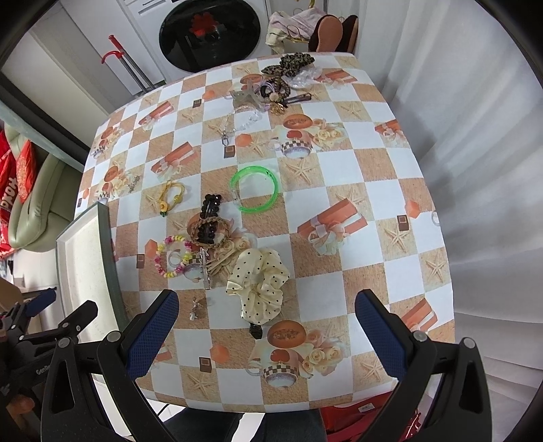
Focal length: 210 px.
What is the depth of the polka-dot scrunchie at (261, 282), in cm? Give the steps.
Physical size ≈ 9.4 cm
Edge pixels: (247, 321), (266, 248)
Size in the image = √((266 - 247)² + (321 - 248)²) = 75 px
Depth = focal length · physical size / size in the image = 210 · 9.4 / 75 = 26.3 cm
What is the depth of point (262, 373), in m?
0.251
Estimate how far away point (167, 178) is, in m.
0.347
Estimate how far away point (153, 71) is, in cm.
74.7
